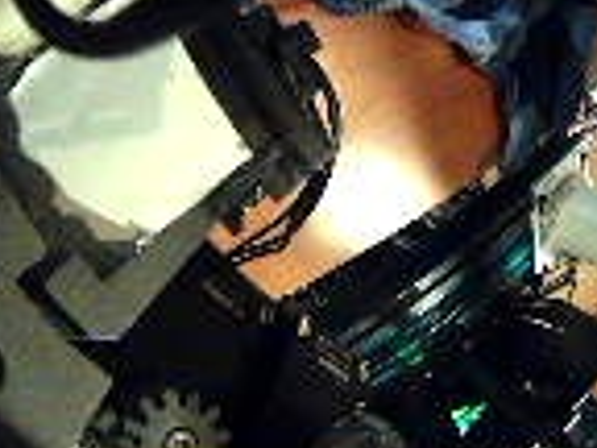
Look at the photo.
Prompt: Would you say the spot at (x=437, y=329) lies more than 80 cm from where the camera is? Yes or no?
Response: No

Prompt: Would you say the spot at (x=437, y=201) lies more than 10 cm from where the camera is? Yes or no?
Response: Yes

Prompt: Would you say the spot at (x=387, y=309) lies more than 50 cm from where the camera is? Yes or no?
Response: No

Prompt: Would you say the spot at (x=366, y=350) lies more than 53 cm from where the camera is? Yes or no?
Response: No

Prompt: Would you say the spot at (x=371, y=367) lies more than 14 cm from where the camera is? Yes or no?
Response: Yes

